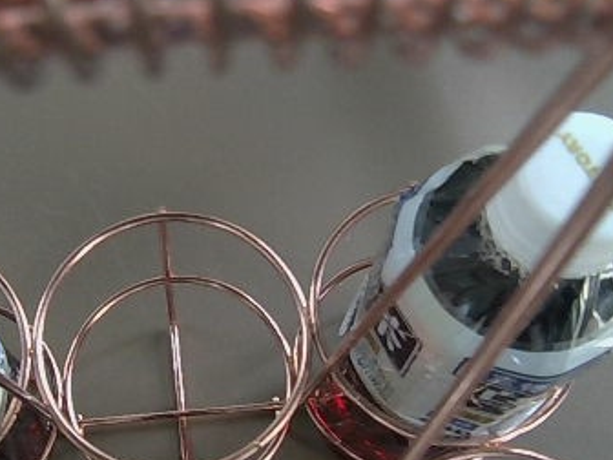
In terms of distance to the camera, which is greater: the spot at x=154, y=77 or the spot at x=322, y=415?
The spot at x=154, y=77.
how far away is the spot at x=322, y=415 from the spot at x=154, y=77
20.6 cm.
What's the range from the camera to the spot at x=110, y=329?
37.2 cm.
